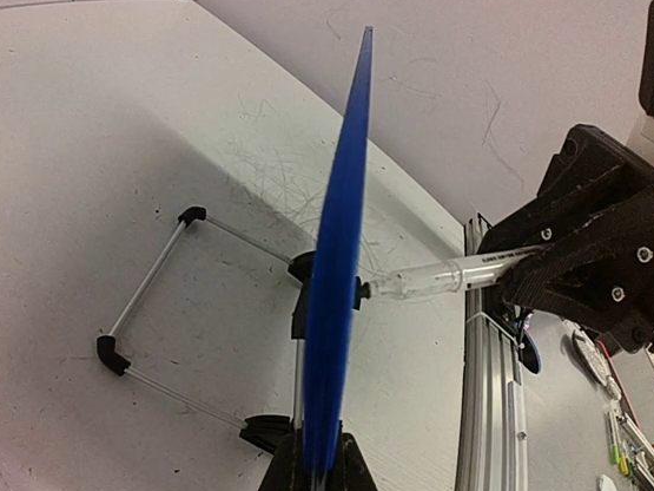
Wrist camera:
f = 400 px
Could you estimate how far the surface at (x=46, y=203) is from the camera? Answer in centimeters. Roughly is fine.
24 centimeters from the camera.
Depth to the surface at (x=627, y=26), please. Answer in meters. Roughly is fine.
I'd estimate 0.50 meters.
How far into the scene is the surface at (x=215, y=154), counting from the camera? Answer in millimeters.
Roughly 397 millimeters from the viewpoint.
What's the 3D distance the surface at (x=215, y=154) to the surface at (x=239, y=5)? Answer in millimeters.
roughly 482 millimeters
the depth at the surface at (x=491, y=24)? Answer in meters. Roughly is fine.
The depth is 0.59 meters.
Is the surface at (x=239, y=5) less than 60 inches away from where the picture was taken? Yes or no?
Yes.
